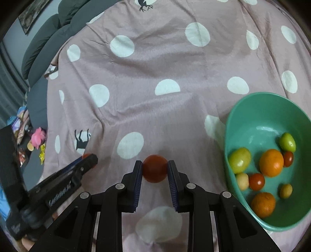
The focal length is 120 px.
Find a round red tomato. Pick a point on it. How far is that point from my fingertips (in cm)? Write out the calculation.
Where the fingertips would meet: pixel (155, 165), depth ≈ 12.9 cm
Round red tomato: pixel (155, 168), depth ≈ 12.1 cm
Forward = object depth − fingertip depth = 12.1 − 12.9 = -0.8 cm
Right of the fingertips ≈ -0.1 cm
Down from the fingertips ≈ 0.0 cm
Straight-line distance = √(forward² + right² + down²) = √((-0.8)² + (-0.1)² + 0.0²) = 0.8 cm
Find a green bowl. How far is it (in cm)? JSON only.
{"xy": [251, 108], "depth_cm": 14.5}
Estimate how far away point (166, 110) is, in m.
0.276
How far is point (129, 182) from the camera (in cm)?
8.7
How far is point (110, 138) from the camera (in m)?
0.303
